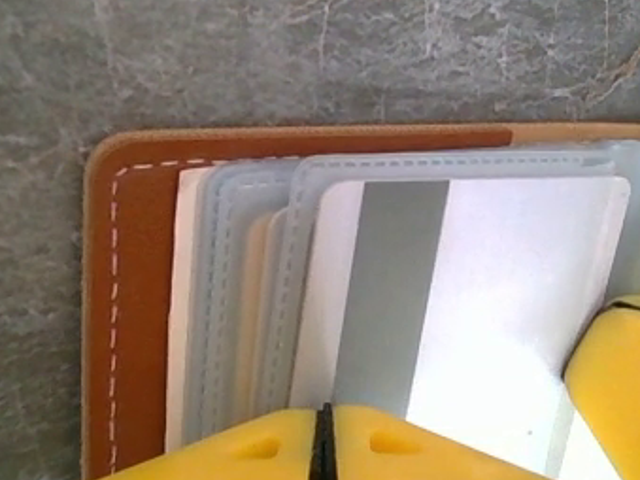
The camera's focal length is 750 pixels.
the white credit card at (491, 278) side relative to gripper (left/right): right
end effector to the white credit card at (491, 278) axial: 0.7 inches
